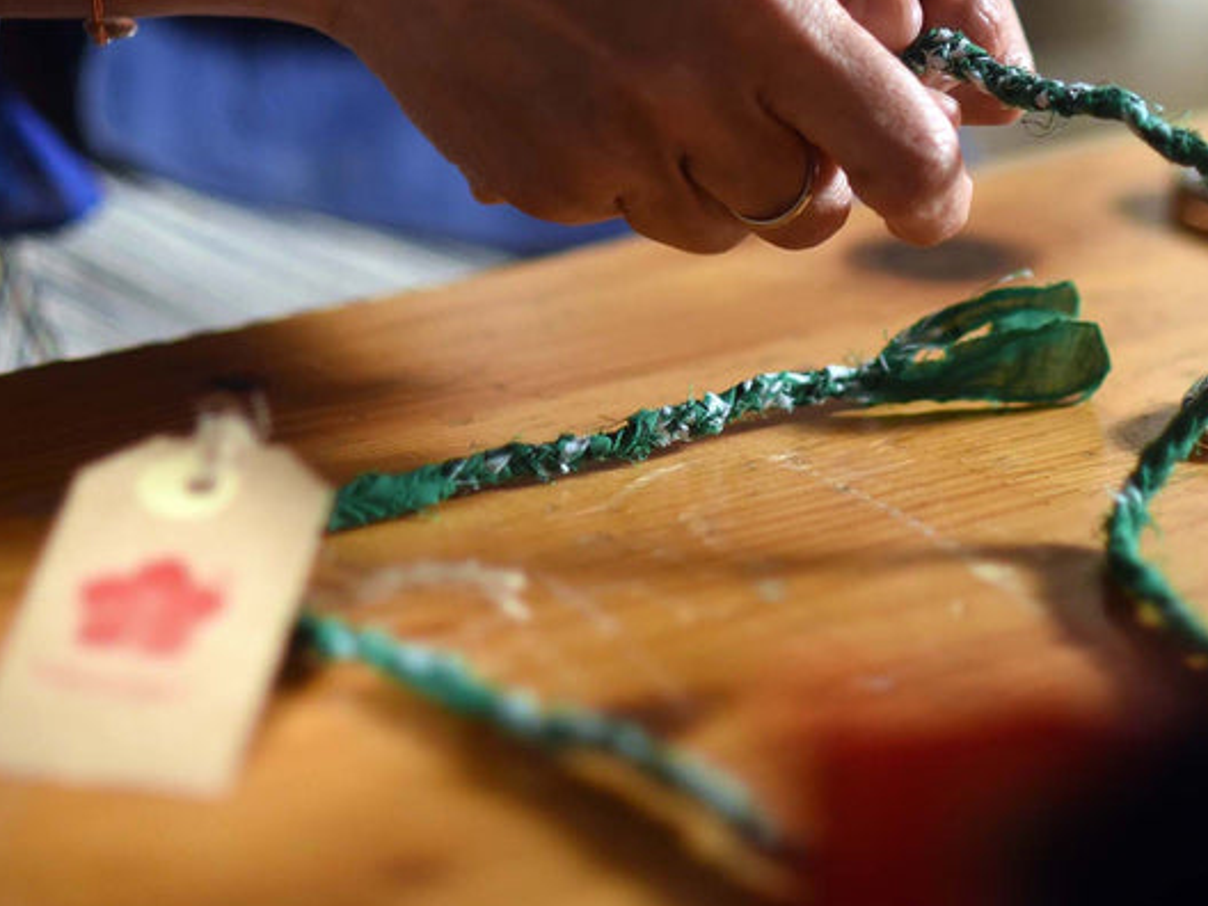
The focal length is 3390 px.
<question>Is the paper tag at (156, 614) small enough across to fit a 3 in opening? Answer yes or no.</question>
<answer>Yes.</answer>
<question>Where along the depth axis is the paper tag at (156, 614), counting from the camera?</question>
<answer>About 26.7 in.</answer>
